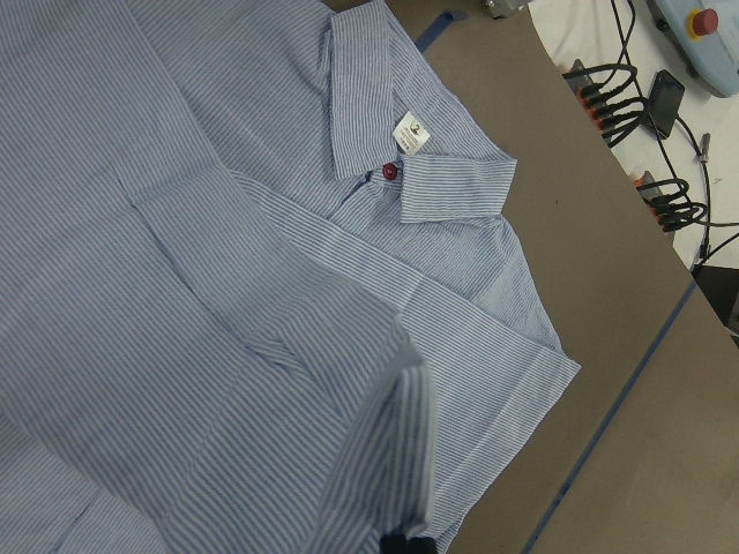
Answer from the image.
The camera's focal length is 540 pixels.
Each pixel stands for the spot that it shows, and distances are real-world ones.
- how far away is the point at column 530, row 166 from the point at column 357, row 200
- Approximately 172 mm
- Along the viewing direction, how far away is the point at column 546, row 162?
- Approximately 471 mm
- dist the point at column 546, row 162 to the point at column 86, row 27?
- Approximately 360 mm
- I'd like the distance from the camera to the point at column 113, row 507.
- Approximately 333 mm
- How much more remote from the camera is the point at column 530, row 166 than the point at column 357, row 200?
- Approximately 78 mm
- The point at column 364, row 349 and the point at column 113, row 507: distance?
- Approximately 195 mm
